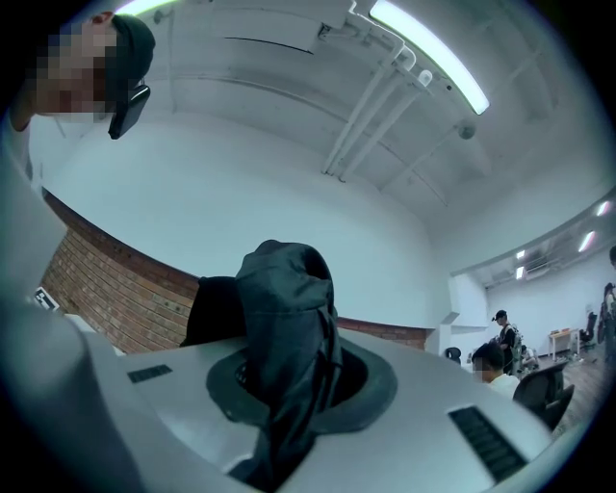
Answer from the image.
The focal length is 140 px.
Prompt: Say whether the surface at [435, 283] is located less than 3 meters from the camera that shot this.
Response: yes

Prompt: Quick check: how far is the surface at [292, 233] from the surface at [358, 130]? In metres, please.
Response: 1.03 meters

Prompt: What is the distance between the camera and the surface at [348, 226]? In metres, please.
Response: 1.25 meters

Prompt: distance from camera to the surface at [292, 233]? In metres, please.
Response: 1.02 meters

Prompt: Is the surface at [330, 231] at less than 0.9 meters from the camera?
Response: no

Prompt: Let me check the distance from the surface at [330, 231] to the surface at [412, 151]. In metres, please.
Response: 1.36 meters

